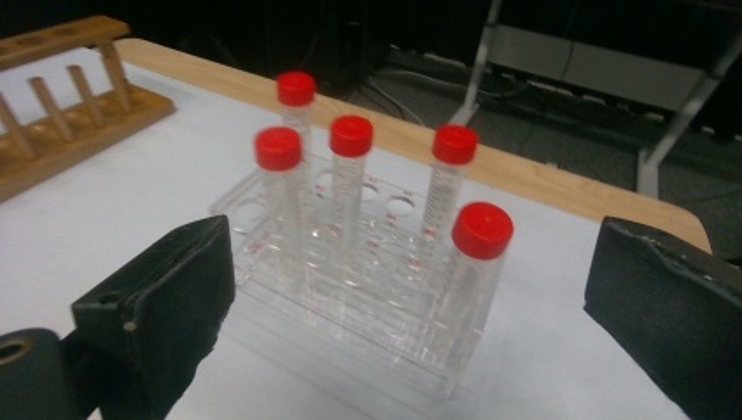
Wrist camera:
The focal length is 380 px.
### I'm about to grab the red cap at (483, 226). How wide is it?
1.9 cm, roughly.

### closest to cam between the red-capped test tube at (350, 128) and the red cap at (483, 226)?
Closer: the red cap

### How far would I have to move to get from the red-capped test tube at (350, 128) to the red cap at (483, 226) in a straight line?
Around 7.7 cm, point to point.

